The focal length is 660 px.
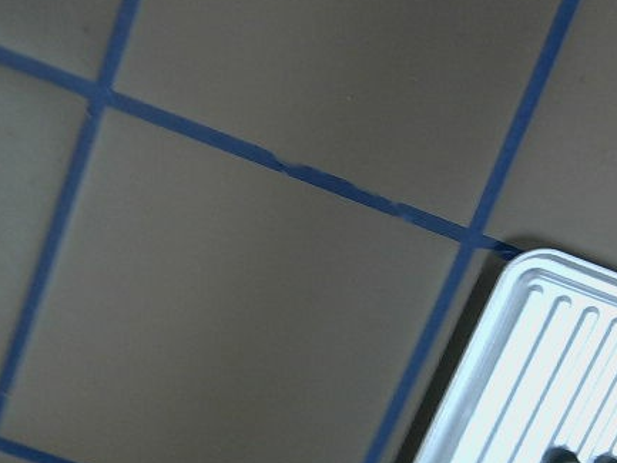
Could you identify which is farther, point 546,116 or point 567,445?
point 567,445

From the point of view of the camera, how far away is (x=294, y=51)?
15.62 inches

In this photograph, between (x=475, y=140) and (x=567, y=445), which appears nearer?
(x=475, y=140)

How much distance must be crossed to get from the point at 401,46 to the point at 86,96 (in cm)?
18.8

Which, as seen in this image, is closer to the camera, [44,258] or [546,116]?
[546,116]

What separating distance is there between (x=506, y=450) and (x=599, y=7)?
0.285m

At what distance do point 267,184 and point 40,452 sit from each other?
0.772 feet

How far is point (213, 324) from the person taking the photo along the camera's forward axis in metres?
0.427

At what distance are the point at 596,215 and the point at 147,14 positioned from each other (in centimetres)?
29.5

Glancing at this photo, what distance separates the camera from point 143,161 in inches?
16.21

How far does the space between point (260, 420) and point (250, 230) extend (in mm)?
128

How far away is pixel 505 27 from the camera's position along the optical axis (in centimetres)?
38.8

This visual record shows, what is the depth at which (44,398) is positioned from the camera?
1.445 ft

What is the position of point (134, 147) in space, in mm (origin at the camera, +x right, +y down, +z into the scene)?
(-104, -50, 411)

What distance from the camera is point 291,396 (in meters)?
0.432

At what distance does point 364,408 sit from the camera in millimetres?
431

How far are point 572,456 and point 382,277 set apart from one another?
17.7 centimetres

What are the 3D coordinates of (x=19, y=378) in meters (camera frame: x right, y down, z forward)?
(-0.186, 0.095, 0.439)

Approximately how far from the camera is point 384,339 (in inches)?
16.66

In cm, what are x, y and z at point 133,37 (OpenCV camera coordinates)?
(-10.1, -11.2, 40.0)

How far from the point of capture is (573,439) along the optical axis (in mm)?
425
